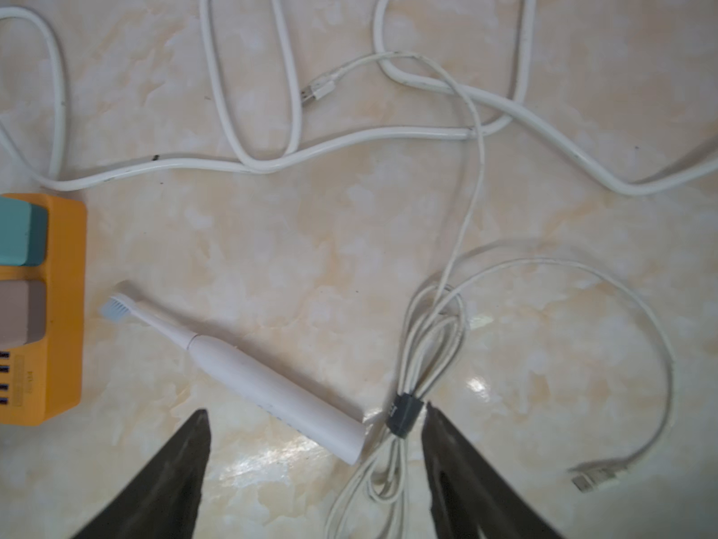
<question>How far away is the orange power strip from the hand's fingertips?
a. 8.2 cm
b. 13.9 cm
c. 23.3 cm
d. 39.3 cm</question>
<answer>c</answer>
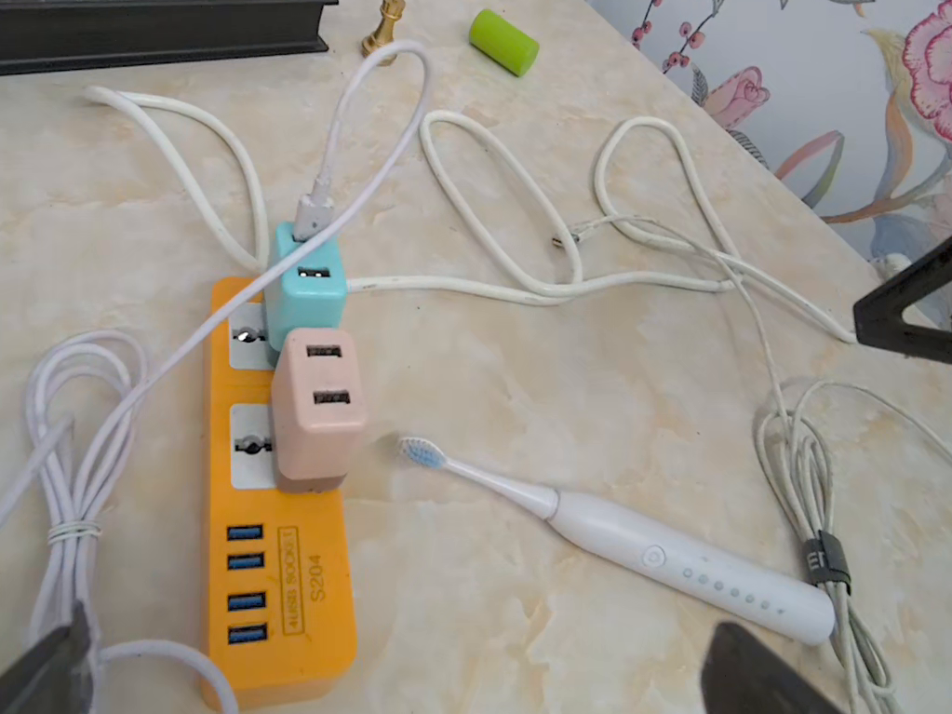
<question>How far away is the orange power strip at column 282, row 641 from the hand's fingertips?
a. 12.4 cm
b. 19.4 cm
c. 30.5 cm
d. 47.8 cm</question>
<answer>a</answer>
